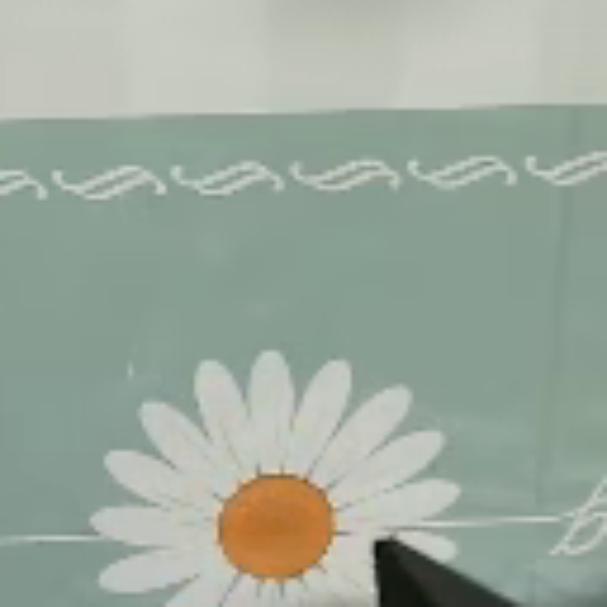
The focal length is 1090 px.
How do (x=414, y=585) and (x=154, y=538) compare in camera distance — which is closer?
(x=414, y=585)

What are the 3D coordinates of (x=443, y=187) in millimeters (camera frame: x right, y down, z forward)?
(44, -37, 359)

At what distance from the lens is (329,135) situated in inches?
13.70

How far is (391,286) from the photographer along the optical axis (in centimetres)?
36.4

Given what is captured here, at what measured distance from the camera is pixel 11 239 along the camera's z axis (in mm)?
336

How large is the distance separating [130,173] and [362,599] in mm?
173

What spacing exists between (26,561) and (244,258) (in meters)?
0.13

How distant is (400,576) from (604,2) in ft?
0.76

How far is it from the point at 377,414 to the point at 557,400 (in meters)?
0.06

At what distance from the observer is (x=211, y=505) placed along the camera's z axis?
37.0 centimetres

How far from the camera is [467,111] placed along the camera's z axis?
354 mm

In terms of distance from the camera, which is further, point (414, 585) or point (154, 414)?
point (154, 414)

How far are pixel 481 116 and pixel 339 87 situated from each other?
0.153ft

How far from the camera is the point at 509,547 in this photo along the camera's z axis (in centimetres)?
39.5

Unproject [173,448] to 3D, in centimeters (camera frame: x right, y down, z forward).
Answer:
(-4.4, 4.9, 36.2)

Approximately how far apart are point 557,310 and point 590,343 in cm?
1.7

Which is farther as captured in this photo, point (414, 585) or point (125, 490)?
point (125, 490)

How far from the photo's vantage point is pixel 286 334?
14.21 inches

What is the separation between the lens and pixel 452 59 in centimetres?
34.9

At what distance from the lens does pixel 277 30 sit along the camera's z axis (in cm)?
33.6

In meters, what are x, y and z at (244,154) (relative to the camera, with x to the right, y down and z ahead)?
(-0.019, -0.047, 0.344)
